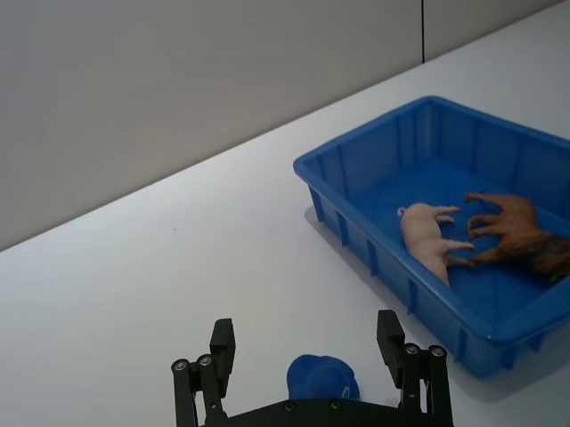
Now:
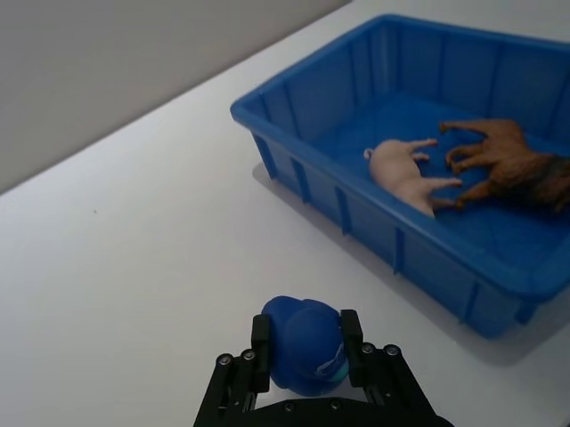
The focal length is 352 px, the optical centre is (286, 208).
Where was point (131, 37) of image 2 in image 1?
[219, 91]
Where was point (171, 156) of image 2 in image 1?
[239, 190]
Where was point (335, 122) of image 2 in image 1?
[379, 179]
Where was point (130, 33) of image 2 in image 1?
[219, 88]
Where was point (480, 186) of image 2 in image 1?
[491, 251]
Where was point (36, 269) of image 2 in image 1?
[128, 269]
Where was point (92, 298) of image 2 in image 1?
[168, 298]
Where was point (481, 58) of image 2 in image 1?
[506, 143]
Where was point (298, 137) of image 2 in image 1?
[346, 189]
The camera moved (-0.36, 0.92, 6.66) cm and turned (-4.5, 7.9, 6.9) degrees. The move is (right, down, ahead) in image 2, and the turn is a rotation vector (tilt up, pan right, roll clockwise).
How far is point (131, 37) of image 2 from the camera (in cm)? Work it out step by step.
Match in image 1: (219, 91)
Lens distortion: small
Without the rotation = (219, 91) rotated by (4.5, -7.9, -6.9) degrees = (148, 67)
Disparity in y = 67 - 37 = 30 px
Pixels from centre = 67 - 208 = -141 px
Depth = (focal length × move down - pixels from centre × move ahead) / disparity = (352 × 0.92 - (-141) × 6.66) / 30 = (323.84 - (-939.06)) / 30 = 1262.9 / 30 = 42.1 cm
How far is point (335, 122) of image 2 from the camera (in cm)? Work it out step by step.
Match in image 1: (379, 179)
Lens distortion: small
Without the rotation = (379, 179) rotated by (4.5, -7.9, -6.9) degrees = (324, 144)
Disparity in y = 144 - 122 = 22 px
Pixels from centre = 144 - 208 = -64 px
Depth = (focal length × move down - pixels from centre × move ahead) / disparity = (352 × 0.92 - (-64) × 6.66) / 22 = (323.84 - (-426.24)) / 22 = 750.08 / 22 = 34.1 cm
